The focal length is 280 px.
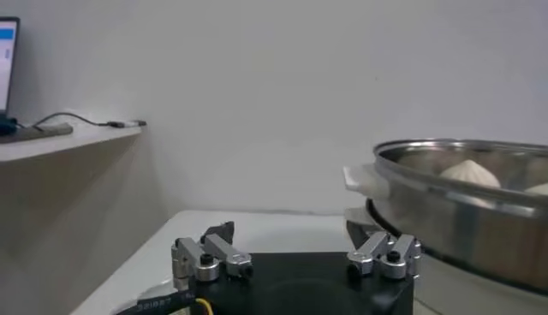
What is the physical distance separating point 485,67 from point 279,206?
0.554m

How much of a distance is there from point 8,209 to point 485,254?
3.485 feet

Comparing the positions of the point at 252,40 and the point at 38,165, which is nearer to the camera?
the point at 252,40

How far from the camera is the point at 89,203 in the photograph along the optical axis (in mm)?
752

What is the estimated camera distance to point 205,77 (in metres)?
0.659

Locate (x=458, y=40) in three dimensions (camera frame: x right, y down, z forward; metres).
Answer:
(0.385, -0.253, 0.589)

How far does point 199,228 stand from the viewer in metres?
0.620

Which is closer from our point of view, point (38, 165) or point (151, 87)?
point (151, 87)

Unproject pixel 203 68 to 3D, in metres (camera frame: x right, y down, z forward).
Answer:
(-0.171, -0.213, 0.656)

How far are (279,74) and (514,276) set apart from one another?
544mm

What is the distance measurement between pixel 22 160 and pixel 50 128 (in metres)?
0.352

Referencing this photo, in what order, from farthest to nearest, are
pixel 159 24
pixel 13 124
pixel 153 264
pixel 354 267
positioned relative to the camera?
1. pixel 159 24
2. pixel 13 124
3. pixel 153 264
4. pixel 354 267

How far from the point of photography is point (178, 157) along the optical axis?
70.7cm

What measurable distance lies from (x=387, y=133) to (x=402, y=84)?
4.46 inches

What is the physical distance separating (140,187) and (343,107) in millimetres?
552

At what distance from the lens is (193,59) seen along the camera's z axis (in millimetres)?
653

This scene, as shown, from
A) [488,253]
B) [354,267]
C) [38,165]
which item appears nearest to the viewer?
[354,267]

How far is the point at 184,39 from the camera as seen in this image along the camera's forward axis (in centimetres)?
64.4

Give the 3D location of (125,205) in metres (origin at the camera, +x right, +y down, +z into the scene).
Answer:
(-0.404, 0.119, 0.746)

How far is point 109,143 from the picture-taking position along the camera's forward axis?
71.4 cm

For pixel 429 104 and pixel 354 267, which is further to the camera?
pixel 429 104

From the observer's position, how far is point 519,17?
572mm

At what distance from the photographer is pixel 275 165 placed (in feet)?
2.258
